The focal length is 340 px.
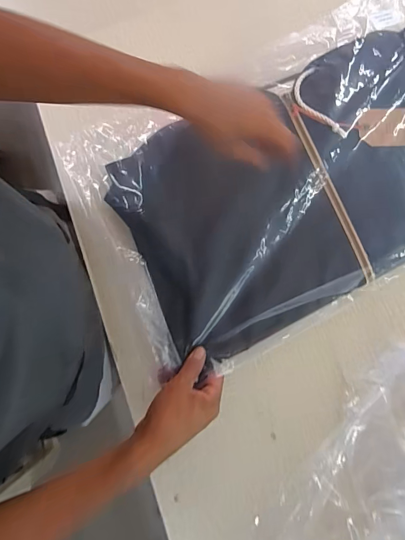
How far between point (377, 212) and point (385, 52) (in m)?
0.25

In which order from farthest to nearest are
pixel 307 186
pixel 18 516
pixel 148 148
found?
pixel 148 148
pixel 307 186
pixel 18 516

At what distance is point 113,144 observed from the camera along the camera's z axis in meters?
0.55

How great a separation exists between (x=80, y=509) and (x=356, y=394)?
333 mm

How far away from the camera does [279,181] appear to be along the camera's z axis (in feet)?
1.53

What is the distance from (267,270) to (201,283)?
0.09 meters

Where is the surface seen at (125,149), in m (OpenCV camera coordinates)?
(-0.121, -0.200, 0.550)

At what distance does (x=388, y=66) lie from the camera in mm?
424

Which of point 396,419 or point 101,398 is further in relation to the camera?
point 101,398

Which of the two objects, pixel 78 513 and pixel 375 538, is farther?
pixel 375 538

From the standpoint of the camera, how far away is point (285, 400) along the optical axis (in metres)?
0.53

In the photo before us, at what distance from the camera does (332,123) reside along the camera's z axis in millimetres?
446

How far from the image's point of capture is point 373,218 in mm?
455

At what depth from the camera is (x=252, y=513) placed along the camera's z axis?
54.1 cm

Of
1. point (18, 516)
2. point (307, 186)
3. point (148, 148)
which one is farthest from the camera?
point (148, 148)

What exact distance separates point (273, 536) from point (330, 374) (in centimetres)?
20.5

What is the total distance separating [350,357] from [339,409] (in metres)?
0.07

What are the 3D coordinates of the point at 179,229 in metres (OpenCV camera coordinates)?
(-0.029, -0.066, 0.499)

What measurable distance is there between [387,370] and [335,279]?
141 millimetres

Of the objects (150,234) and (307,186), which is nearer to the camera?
(307,186)

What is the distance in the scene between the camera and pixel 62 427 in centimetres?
52.7

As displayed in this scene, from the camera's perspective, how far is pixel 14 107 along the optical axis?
129.9 centimetres

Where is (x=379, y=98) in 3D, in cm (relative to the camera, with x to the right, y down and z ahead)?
(26.0, -25.5, 43.0)
